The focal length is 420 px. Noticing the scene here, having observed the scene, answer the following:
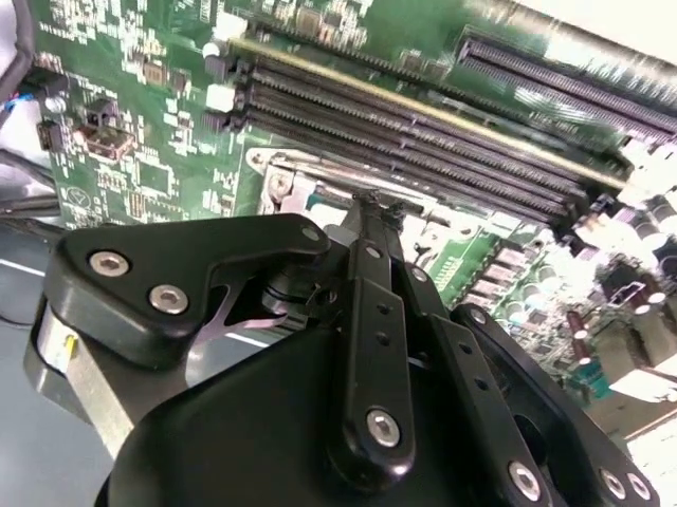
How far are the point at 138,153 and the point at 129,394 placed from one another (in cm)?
14.7

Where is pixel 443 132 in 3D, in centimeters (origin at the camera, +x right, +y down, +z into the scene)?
(3.9, -4.3, 15.3)

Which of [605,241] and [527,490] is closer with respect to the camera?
[527,490]

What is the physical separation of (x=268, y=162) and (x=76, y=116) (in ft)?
0.281

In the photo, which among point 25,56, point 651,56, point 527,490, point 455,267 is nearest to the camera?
point 527,490

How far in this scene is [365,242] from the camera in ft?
0.422

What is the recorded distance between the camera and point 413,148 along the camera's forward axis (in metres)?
0.159

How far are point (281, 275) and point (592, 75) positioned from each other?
0.385ft

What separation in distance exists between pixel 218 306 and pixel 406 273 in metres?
0.056

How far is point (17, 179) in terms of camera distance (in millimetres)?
231

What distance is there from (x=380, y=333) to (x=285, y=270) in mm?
34

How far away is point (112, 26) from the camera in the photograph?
5.91 inches

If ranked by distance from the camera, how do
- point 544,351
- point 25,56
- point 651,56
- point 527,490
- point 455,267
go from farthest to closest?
1. point 544,351
2. point 455,267
3. point 25,56
4. point 651,56
5. point 527,490

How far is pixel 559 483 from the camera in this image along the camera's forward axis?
0.082 m

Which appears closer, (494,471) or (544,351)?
(494,471)

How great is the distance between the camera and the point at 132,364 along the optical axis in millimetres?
70

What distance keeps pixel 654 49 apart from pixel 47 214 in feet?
0.922

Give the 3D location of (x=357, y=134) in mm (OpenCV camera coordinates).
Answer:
(8, -44, 158)

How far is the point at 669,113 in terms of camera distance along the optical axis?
5.22 inches

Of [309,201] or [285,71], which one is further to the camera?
[309,201]

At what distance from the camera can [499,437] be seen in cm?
7.0

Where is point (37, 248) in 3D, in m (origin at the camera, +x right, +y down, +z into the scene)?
(-0.182, -0.002, 0.252)

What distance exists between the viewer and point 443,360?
87mm
